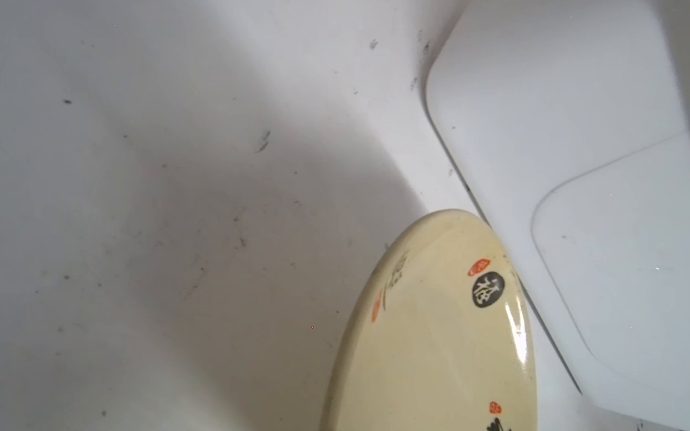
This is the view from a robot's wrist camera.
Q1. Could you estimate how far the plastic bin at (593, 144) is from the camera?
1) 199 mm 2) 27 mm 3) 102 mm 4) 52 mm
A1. 1

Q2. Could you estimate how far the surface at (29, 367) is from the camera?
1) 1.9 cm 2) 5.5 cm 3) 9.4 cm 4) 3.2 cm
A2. 3

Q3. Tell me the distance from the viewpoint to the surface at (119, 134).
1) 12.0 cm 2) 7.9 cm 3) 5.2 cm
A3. 1

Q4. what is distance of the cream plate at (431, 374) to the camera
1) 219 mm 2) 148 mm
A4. 2

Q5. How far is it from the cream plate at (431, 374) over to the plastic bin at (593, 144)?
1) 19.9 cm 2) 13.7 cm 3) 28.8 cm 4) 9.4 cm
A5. 2

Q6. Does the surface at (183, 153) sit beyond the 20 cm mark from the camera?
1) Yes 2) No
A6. 2

